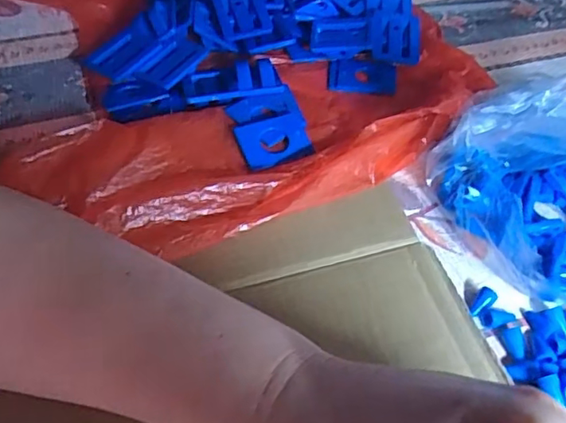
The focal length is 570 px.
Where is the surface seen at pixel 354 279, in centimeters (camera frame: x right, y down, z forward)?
(3.7, 3.5, 29.2)

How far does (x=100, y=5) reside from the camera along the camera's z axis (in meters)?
0.44

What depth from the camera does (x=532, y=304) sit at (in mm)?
288

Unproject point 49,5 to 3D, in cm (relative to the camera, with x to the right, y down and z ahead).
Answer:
(-18.4, -16.3, 45.1)

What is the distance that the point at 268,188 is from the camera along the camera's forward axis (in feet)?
1.02

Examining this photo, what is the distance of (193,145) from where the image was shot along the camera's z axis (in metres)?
0.33

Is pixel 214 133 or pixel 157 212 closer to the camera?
pixel 157 212

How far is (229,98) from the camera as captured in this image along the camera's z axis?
1.180 feet

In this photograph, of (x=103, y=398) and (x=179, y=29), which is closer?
(x=103, y=398)

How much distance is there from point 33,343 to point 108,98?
0.22m

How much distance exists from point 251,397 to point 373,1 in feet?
1.16

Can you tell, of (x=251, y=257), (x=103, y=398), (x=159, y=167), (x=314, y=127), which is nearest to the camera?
(x=103, y=398)

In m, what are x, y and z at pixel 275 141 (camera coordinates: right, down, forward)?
(-0.005, -0.042, 0.342)

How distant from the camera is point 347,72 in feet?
1.33

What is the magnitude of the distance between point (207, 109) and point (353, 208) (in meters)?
0.11

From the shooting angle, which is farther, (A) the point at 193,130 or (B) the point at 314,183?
(A) the point at 193,130

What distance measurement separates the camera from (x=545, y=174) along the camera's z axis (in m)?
0.33

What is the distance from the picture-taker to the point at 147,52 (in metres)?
0.39

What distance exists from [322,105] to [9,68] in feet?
0.72

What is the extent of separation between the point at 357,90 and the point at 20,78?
23.2cm

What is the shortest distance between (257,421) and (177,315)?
4.6 centimetres

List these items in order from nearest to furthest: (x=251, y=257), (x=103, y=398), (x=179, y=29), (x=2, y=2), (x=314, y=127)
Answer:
(x=103, y=398)
(x=251, y=257)
(x=314, y=127)
(x=179, y=29)
(x=2, y=2)

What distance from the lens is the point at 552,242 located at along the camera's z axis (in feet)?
1.01
